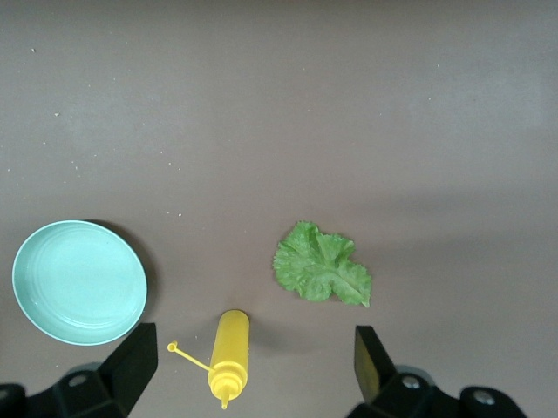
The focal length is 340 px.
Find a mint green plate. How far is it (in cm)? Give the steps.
Location: (80, 283)
Opposite edges: (19, 252), (141, 313)
Size in pixels = sqrt((141 - 19)^2 + (313 - 252)^2) = 136 px
Actual size: about 20.0 cm
Distance = focal length * actual size / size in pixels = 340 * 20.0 / 136 = 50.0 cm
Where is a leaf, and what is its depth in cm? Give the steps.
Location: (312, 266)
Opposite edges: (278, 247), (370, 288)
Size in pixels = sqrt((370 - 278)^2 + (288 - 247)^2) = 101 px
Actual size: about 15.9 cm
Distance = focal length * actual size / size in pixels = 340 * 15.9 / 101 = 53.5 cm
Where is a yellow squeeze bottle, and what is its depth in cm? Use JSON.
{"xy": [227, 376], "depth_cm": 39.2}
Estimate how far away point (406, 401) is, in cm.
9.6
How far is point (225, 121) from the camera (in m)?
0.484
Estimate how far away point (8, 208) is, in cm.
50.4
